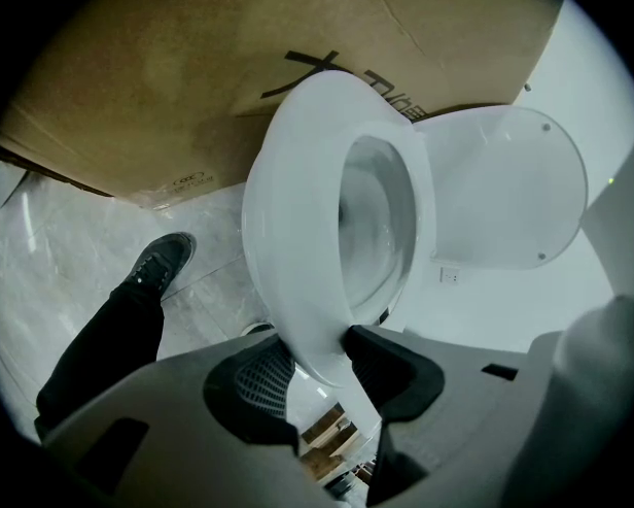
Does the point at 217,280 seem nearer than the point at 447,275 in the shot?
Yes

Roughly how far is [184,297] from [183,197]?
0.294 meters

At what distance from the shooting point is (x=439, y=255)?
0.356 m

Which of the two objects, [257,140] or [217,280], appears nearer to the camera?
[257,140]

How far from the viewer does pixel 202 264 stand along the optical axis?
0.413 meters

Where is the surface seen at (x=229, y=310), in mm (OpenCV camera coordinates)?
(-295, 190, 467)

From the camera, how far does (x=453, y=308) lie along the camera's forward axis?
0.593 meters

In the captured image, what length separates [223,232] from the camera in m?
0.439

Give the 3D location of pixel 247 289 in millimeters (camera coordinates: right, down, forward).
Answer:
(-235, 118, 496)

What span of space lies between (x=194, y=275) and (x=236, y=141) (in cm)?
40.2

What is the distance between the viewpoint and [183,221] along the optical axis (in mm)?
368

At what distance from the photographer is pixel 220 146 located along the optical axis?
188 millimetres

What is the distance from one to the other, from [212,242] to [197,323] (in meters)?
0.268

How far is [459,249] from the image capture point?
0.312m

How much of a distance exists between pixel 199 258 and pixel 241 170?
28.4 cm

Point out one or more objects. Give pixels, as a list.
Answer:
- toilet seat (288,197)

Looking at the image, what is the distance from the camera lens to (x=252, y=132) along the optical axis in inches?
7.27

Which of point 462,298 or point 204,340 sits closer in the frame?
point 204,340
